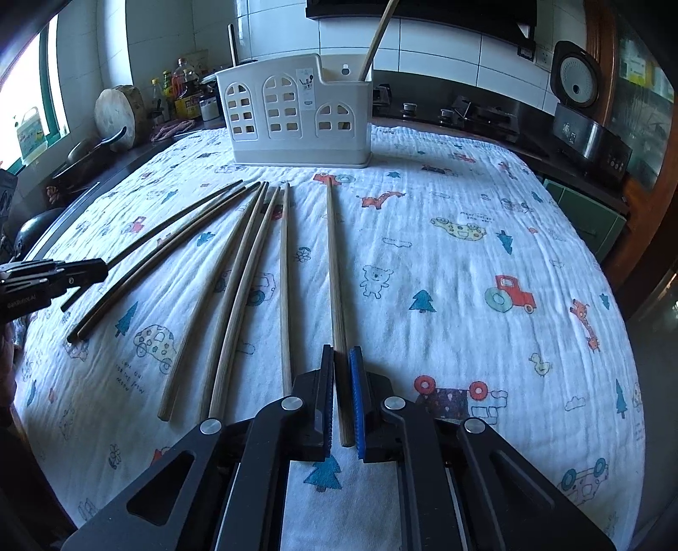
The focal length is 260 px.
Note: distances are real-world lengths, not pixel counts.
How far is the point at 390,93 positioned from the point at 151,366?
0.91 metres

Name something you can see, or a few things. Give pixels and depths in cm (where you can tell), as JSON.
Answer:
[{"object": "cloth", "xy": [487, 254], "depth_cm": 18.2}, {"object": "stove", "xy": [479, 115], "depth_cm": 60.2}, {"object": "round chopping block", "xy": [117, 112]}, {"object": "rice cooker", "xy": [574, 72]}, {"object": "holder", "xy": [297, 119], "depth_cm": 25.2}]

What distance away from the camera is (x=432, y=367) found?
127mm

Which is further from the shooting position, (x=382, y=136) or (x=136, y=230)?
(x=382, y=136)

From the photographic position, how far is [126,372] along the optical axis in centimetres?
12.1

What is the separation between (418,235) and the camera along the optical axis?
19.6cm

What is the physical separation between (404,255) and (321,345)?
0.293 feet

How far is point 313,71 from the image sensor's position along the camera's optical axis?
204mm

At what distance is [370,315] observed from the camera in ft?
0.49

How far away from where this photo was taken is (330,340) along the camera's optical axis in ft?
0.46

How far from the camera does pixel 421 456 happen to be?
5.2cm

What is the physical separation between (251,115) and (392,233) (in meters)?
0.23

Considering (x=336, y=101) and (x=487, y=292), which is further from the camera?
(x=336, y=101)

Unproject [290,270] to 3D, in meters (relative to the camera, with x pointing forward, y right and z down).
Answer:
(0.174, -0.032, -0.012)

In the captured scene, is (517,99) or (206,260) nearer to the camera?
(206,260)

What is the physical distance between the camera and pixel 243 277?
0.543 feet

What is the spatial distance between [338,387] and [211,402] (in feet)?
0.21

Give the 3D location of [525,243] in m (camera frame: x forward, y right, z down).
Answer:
(0.194, 0.174, -0.042)
